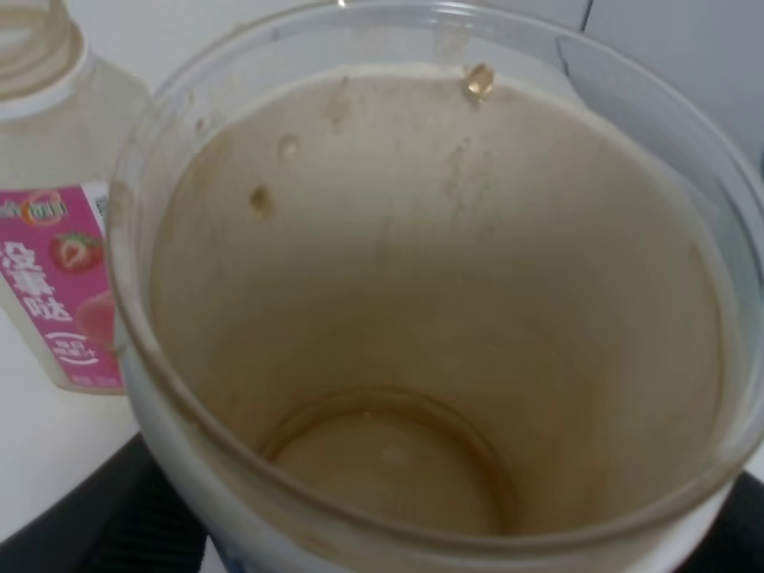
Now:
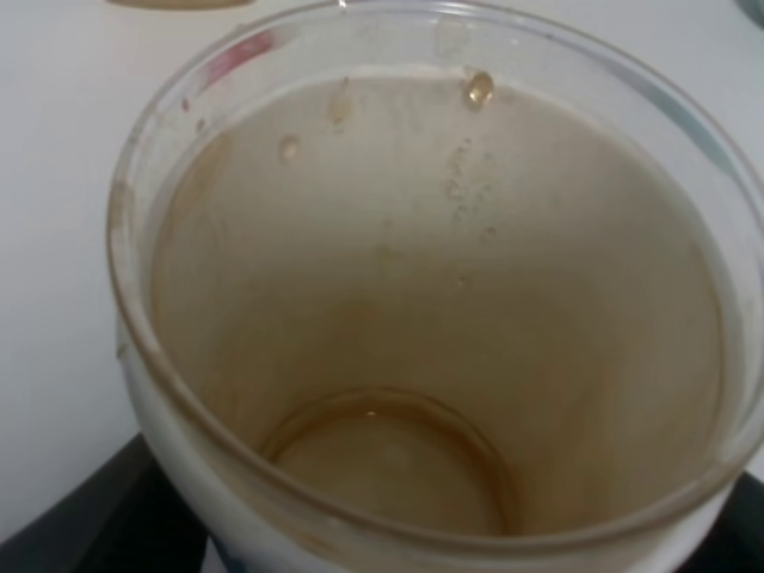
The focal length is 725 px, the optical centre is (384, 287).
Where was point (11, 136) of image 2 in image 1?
out of view
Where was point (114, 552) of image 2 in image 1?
on the gripper
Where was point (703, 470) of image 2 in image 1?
on the gripper
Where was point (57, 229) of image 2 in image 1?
out of view
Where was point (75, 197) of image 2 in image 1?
out of view
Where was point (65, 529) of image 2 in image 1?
on the gripper
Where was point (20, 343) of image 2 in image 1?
out of view
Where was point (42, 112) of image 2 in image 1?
out of view
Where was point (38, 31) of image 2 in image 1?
out of view
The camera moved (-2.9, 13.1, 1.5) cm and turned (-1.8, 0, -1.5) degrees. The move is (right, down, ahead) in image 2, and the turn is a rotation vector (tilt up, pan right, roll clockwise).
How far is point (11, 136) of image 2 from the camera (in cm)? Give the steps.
Same point in image 1: out of view, so can't triangulate
Depth by eye ≈ 21.9 cm
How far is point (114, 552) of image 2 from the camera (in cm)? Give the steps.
Same point in image 1: it moves with the camera, so can't triangulate
Depth by eye ≈ 8.4 cm
